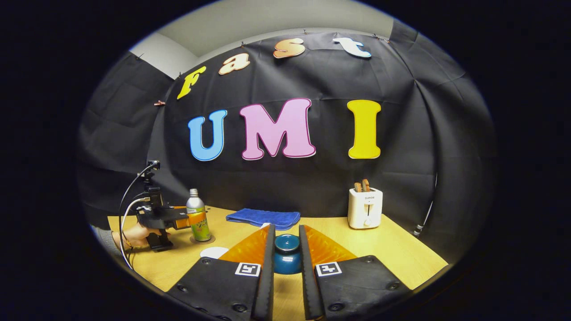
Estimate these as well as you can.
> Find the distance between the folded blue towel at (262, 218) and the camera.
68.2 cm
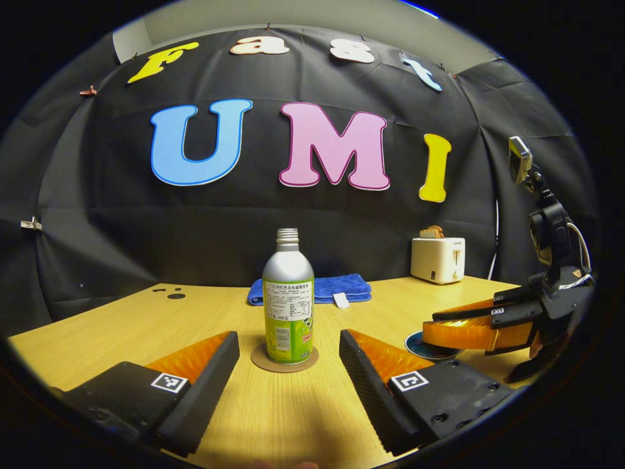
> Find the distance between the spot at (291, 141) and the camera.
57.7 cm
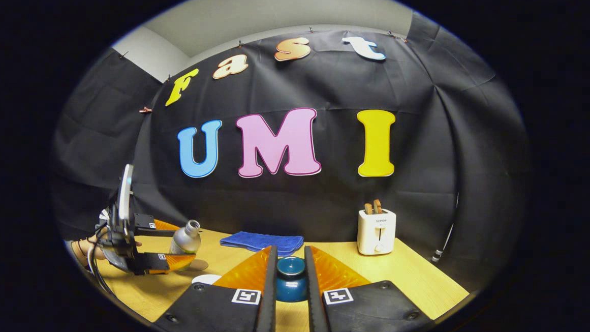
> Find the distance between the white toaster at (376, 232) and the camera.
44.7 cm
